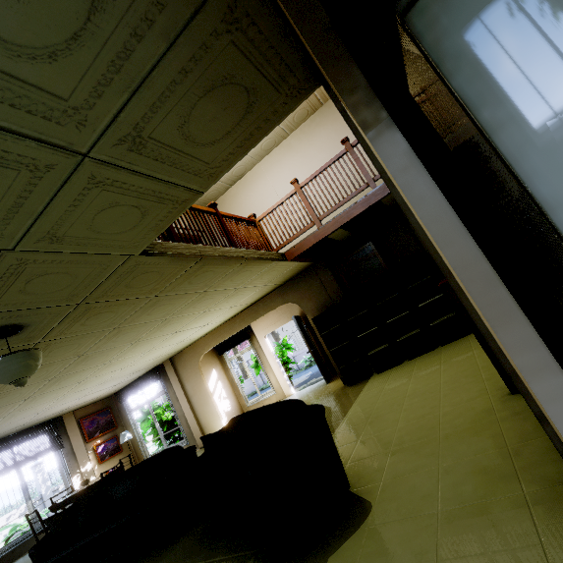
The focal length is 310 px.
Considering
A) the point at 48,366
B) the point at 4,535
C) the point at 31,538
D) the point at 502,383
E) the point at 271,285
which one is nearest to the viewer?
the point at 502,383

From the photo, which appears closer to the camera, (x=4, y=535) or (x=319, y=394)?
(x=319, y=394)

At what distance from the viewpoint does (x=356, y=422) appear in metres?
4.35

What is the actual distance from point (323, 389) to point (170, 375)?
15.6 feet

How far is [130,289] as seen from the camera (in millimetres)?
3788

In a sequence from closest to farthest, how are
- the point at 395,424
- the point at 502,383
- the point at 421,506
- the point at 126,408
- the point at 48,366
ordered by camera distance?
the point at 421,506, the point at 502,383, the point at 395,424, the point at 48,366, the point at 126,408

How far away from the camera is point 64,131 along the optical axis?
164cm

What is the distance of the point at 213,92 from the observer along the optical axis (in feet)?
6.08

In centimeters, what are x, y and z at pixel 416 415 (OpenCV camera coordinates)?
(152, 151, 350)

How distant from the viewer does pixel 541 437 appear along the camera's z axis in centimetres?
206

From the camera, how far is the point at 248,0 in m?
1.48

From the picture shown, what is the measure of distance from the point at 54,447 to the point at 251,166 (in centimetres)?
963

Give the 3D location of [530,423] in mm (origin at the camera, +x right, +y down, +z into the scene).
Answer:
(1838, 1054, 2270)

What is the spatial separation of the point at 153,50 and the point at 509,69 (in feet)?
4.82

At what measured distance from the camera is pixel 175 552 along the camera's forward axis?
132 inches

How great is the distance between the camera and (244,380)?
82.0 ft

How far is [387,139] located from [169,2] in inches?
43.5

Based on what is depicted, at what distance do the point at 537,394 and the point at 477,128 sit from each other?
2.99 ft

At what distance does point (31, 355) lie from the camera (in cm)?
316

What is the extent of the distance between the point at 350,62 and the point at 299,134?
6.95 m

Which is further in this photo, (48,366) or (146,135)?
(48,366)

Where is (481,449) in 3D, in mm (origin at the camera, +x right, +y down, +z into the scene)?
(1485, 1245, 2282)

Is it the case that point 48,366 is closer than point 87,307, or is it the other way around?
point 87,307
